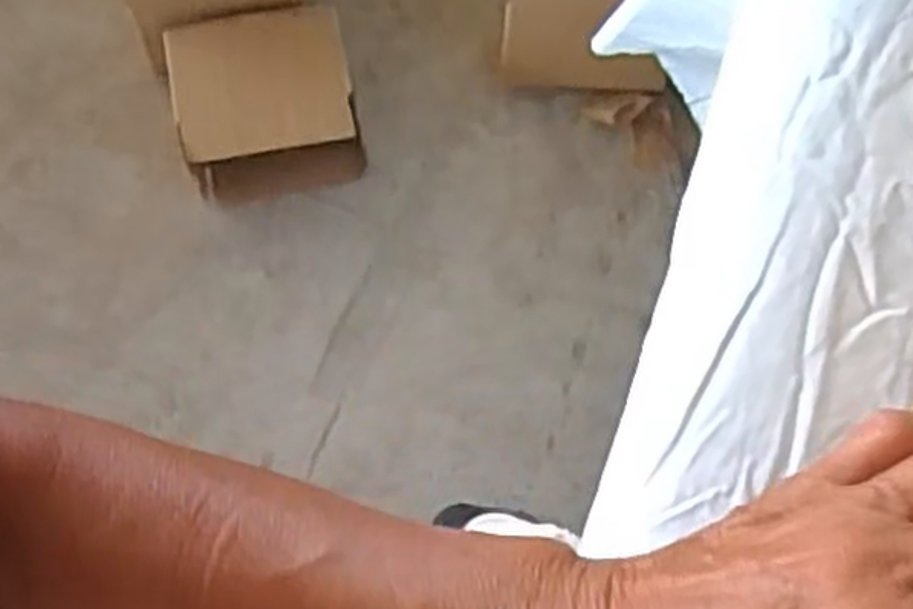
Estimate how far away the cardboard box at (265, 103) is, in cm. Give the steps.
Endpoints: (245, 13), (280, 194)
Actual size ≈ 18.9 cm
Size in pixels = √((280 - 245)² + (194 - 13)²) = 184 px
Focal length ≈ 1080 px
Depth = focal length × actual size / size in pixels = 1080 × 18.9 / 184 = 110.9 cm
